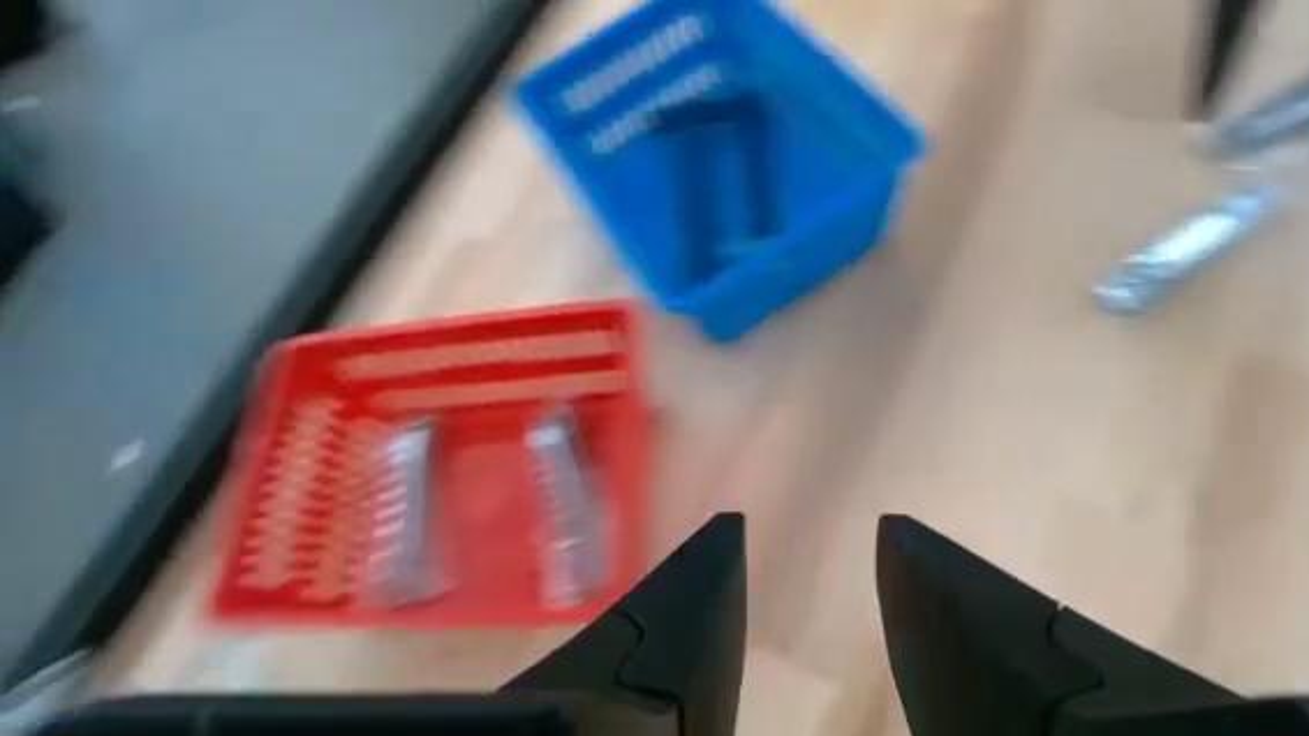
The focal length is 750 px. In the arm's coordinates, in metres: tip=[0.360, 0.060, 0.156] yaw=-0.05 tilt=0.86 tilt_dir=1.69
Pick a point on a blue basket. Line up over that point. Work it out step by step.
Blue basket: pixel (690, 49)
Where the gripper would land: (873, 709)
Error right in the picture ≈ -0.059 m
Error up in the picture ≈ 0.288 m
Picture right, in the arm's axes = (cos(yaw), sin(yaw)) = (cos(-0.05), sin(-0.05)) = (0.999, -0.050)
Picture up, in the arm's axes = (-sin(yaw), cos(yaw)) = (0.050, 0.999)
Move = error right · picture right + error up · picture up = -0.059 · (0.999, -0.050) + 0.288 · (0.050, 0.999) = (-0.045, 0.291) m
Target = tip + move = (0.360, 0.060) + (-0.045, 0.291) = (0.315, 0.351) m
Distance to move = √((-0.045)² + 0.291²) = 0.294 m
Lined up before the move (within 0.02 m)? 0.294 ≥ 0.02, so no
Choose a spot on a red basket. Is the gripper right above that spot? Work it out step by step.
Red basket: pixel (475, 371)
Where the gripper would land: (873, 709)
Error right in the picture ≈ -0.148 m
Error up in the picture ≈ 0.128 m
Picture right, in the arm's axes = (cos(yaw), sin(yaw)) = (cos(-0.05), sin(-0.05)) = (0.999, -0.050)
Picture up, in the arm's axes = (-sin(yaw), cos(yaw)) = (0.050, 0.999)
Move = error right · picture right + error up · picture up = -0.148 · (0.999, -0.050) + 0.128 · (0.050, 0.999) = (-0.141, 0.135) m
Target = tip + move = (0.360, 0.060) + (-0.141, 0.135) = (0.219, 0.195) m
Distance to move = √((-0.141)² + 0.135²) = 0.195 m
Lined up (within 0.02 m)? 0.195 ≥ 0.02, so no
